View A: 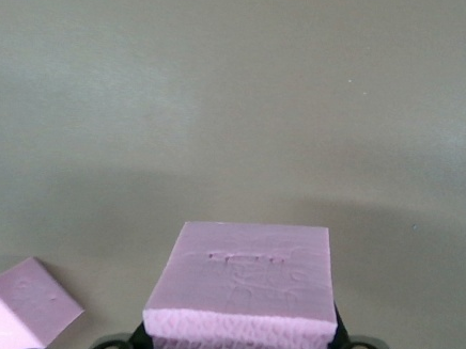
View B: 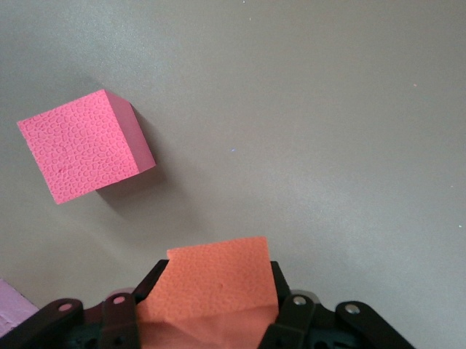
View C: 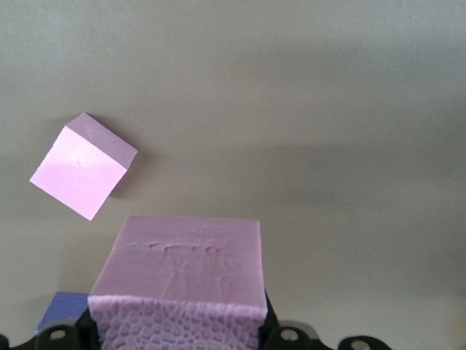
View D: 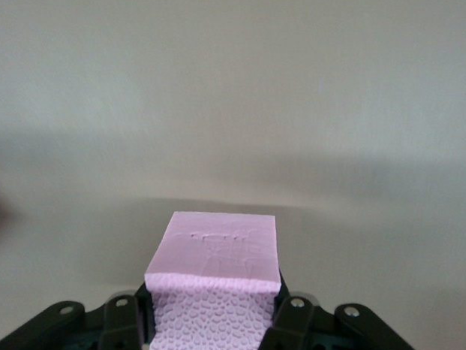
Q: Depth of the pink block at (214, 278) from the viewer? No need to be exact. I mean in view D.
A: Close to 12 centimetres.
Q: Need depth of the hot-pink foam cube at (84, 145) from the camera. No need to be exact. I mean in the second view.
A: The depth is 19 centimetres.
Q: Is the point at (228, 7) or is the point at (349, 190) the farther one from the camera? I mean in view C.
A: Looks like the point at (349, 190).
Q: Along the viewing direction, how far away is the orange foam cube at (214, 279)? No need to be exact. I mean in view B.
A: That's 12 centimetres.
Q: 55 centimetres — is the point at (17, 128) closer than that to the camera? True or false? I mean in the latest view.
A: true
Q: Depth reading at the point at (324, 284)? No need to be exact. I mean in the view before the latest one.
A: 44 centimetres, roughly.
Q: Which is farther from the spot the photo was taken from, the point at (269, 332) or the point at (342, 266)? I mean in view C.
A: That would be the point at (342, 266).
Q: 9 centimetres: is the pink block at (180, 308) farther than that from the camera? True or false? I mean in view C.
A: true
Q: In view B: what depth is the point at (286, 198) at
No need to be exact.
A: Estimated at 26 centimetres.
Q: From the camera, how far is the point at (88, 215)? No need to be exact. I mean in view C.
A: It's 33 centimetres away.
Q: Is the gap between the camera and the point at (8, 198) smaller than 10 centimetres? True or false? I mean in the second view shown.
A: false
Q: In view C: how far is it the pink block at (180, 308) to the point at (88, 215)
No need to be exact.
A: Roughly 24 centimetres.
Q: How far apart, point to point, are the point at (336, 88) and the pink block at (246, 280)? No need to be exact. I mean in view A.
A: About 22 centimetres.
